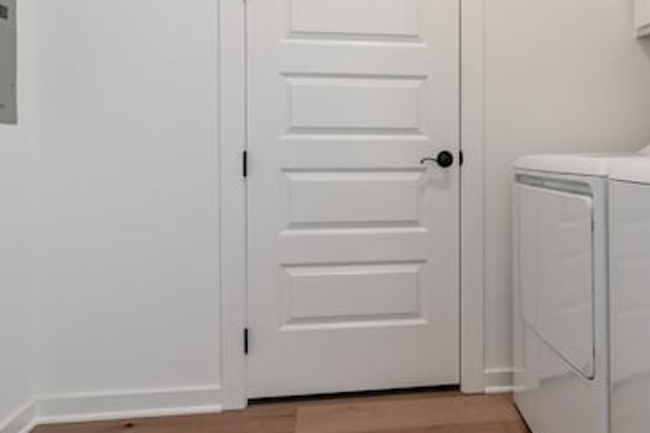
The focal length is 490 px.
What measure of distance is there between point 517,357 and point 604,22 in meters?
1.36

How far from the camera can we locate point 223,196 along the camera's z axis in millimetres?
1892

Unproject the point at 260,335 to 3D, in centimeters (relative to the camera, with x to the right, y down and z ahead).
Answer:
(-22, 43, 196)

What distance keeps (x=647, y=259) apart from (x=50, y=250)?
189 cm

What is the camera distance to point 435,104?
1.84 meters

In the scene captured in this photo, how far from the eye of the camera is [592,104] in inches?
71.7

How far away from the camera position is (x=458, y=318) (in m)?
1.94

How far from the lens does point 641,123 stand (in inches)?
71.6

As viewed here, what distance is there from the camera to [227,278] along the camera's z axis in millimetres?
1929

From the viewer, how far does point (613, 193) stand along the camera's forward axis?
3.50 feet

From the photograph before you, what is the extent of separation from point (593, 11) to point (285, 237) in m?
1.52

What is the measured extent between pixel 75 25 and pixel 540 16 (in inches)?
67.7

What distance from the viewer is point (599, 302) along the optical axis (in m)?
1.15

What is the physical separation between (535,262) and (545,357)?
29 centimetres

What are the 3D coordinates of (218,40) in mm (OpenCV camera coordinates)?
(-378, -647, 1818)

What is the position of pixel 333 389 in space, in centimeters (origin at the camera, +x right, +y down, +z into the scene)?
(5, 64, 198)

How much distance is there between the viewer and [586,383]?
1234 millimetres

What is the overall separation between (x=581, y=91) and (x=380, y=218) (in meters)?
0.96
